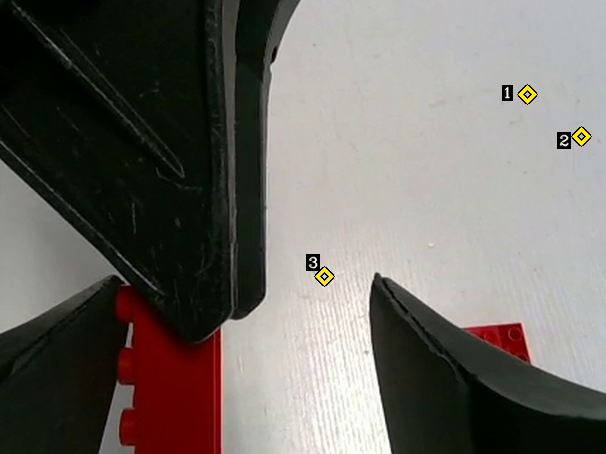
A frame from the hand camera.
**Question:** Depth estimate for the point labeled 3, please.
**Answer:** Roughly 15.2 inches from the viewpoint.

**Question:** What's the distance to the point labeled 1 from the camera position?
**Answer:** Somewhere near 17.9 inches.

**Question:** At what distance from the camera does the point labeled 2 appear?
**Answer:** Maybe 17.4 inches.

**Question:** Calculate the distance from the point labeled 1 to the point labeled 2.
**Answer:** About 2.1 inches.

